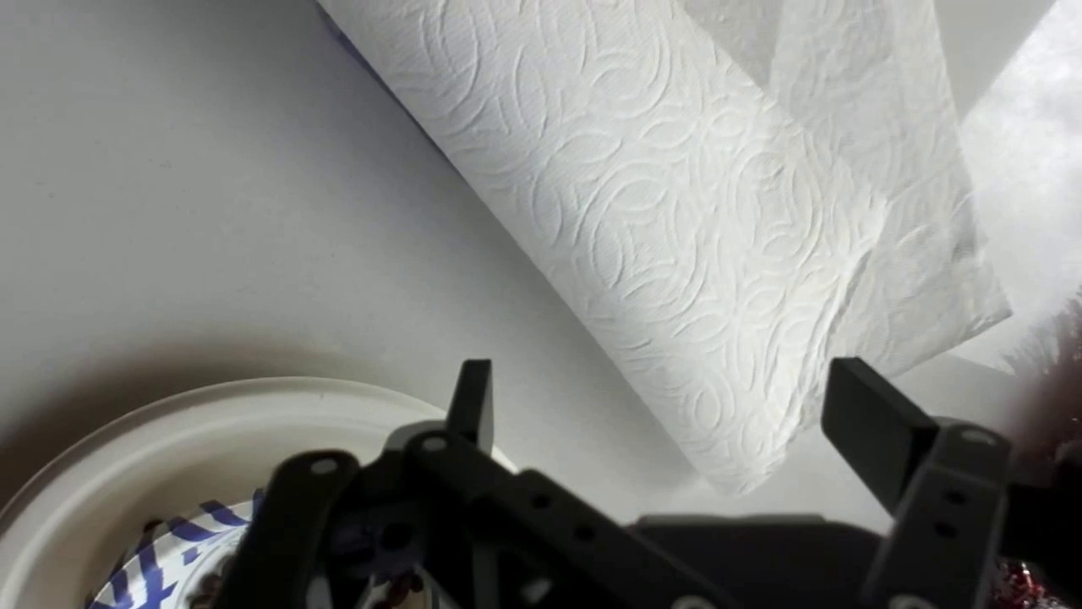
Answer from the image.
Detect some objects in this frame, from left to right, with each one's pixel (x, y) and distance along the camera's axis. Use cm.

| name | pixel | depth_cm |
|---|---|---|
| white bowl | [63, 534] | 21.4 |
| blue and white plate | [172, 562] | 22.8 |
| white paper towel roll | [716, 249] | 23.7 |

